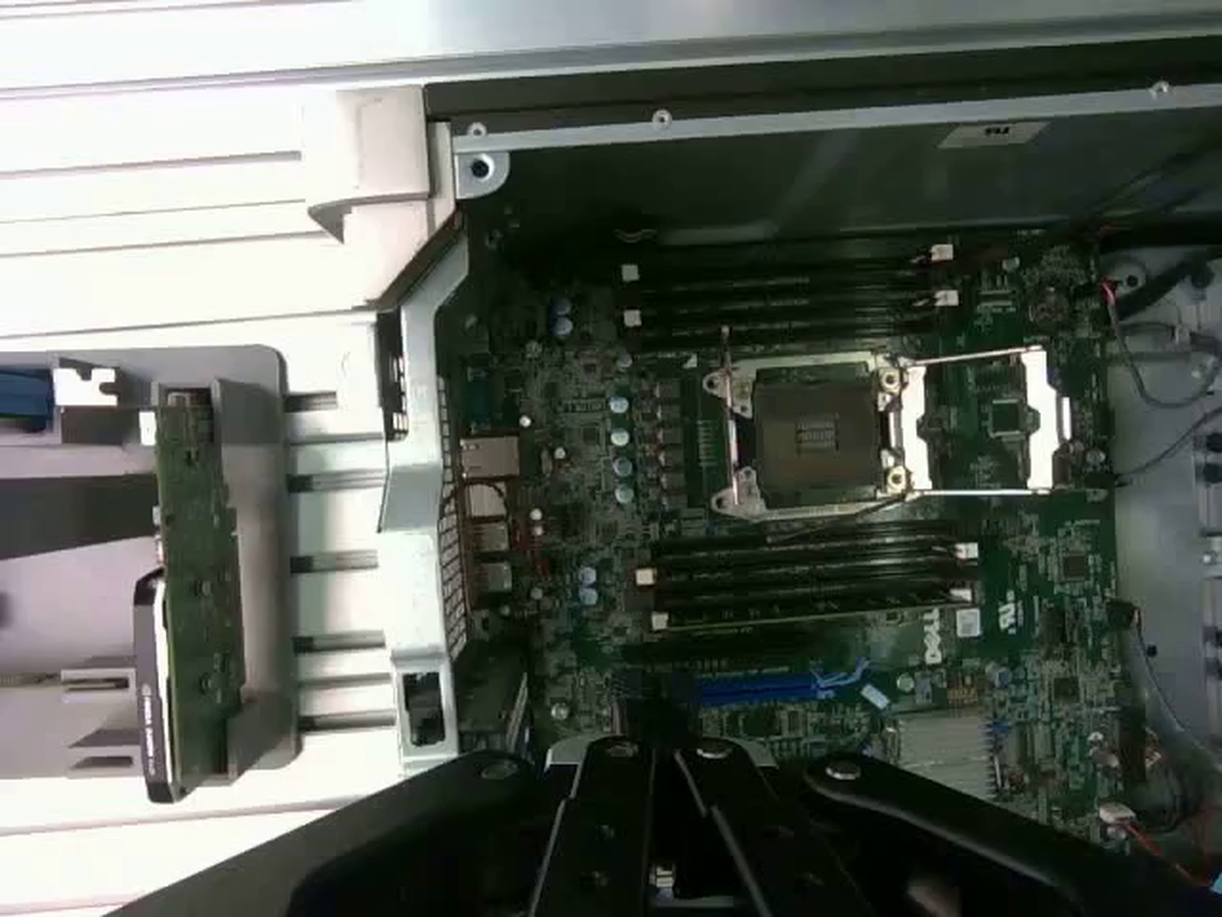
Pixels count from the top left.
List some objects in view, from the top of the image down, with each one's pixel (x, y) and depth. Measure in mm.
green computer motherboard: [657, 474], 351 mm
blue connector: [778, 688], 353 mm
silver heatsink: [951, 749], 353 mm

